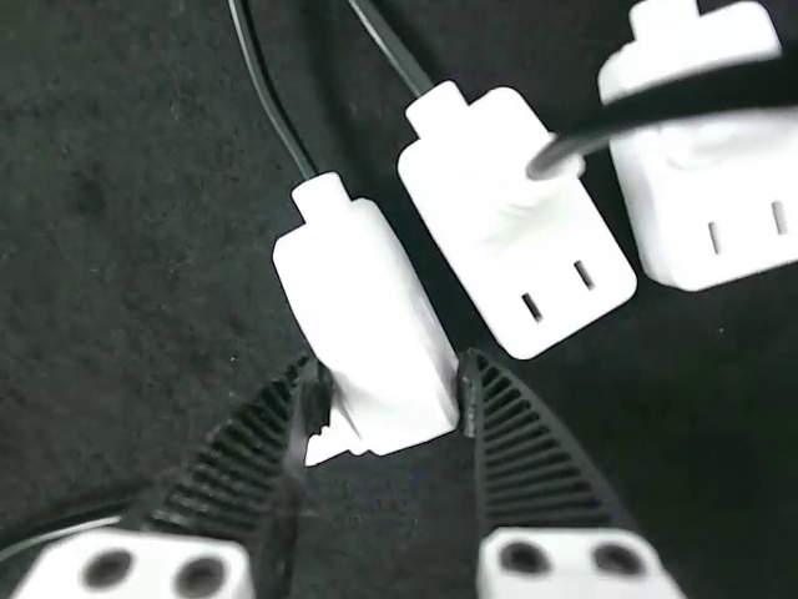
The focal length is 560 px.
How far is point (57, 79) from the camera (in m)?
0.124
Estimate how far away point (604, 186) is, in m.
0.128
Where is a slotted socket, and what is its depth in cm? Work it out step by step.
Position in the image: (513, 237)
Opposite edges: (439, 85), (585, 326)
Apparent span = √((585 - 439)² + (326 - 85)²) = 282 px
Real span ≈ 5.5 cm
Distance from the camera = focal length × real span / apparent span = 560 × 5.5 / 282 = 10.9 cm
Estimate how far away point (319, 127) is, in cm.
12.5
